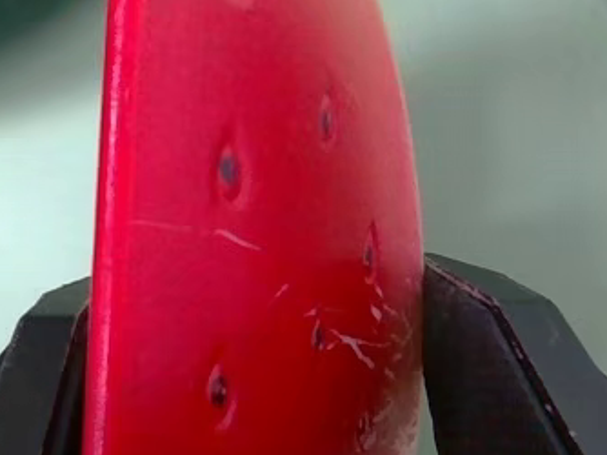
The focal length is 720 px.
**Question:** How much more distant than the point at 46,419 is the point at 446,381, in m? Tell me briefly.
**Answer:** It's 0.028 metres deeper.

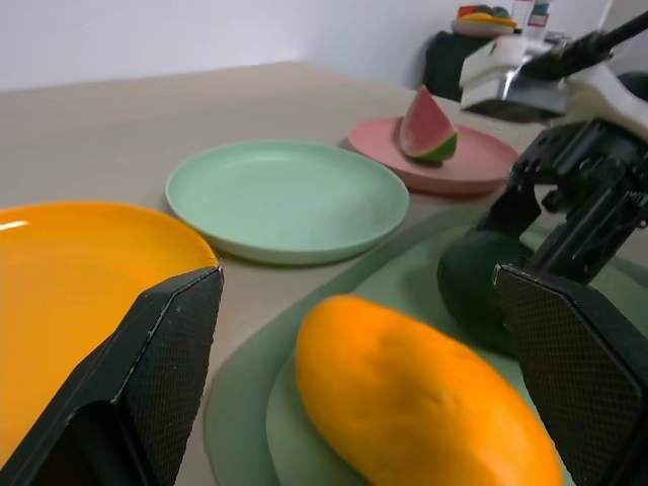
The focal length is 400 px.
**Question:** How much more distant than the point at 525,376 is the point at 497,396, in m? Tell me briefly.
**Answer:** It's 0.035 metres deeper.

